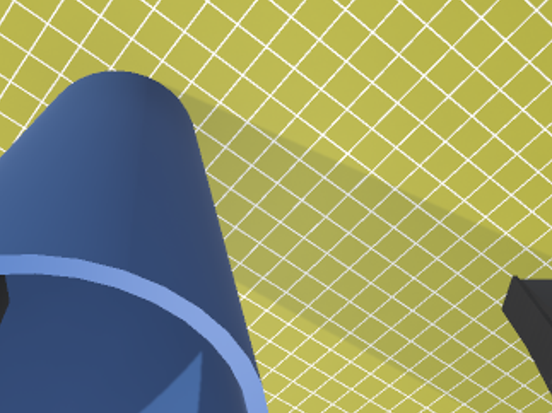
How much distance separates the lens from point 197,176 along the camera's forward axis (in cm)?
12.5

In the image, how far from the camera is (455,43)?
0.562ft

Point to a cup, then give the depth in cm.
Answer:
[84, 360], 13.3 cm

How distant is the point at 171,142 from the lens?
12.8 centimetres

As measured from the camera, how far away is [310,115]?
0.177 m

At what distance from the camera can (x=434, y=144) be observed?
18.8 centimetres

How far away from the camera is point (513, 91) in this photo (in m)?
0.182

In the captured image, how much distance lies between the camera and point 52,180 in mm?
91

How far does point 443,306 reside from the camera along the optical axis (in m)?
0.223
